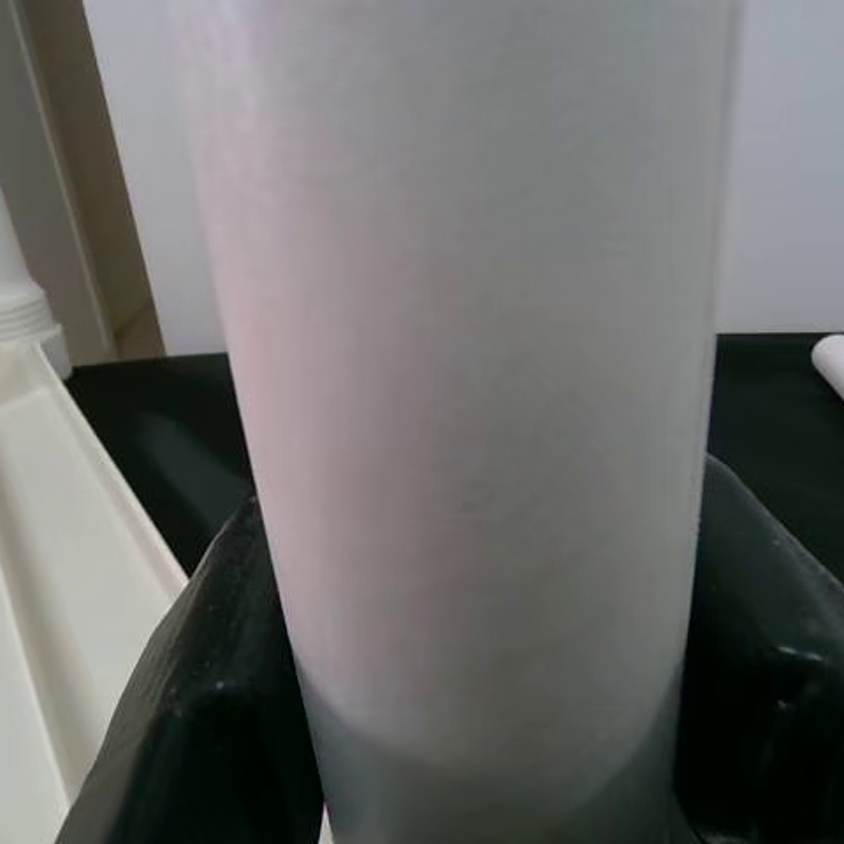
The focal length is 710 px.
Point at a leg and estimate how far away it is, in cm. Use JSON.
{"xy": [459, 352], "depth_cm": 5.0}
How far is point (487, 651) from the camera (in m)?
0.053
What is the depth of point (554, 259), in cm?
5.0
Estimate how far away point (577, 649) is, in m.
0.054
